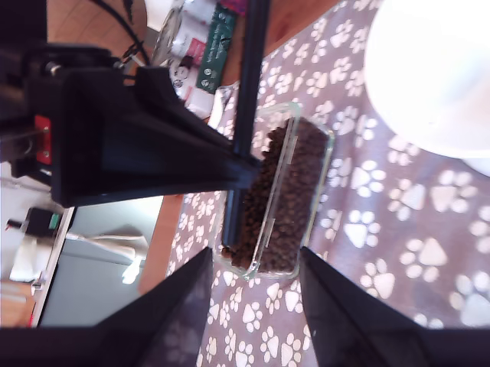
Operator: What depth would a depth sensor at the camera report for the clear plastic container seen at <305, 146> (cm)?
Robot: 34.8 centimetres
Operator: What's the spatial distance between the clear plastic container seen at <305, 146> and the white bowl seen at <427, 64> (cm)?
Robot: 14.5 centimetres
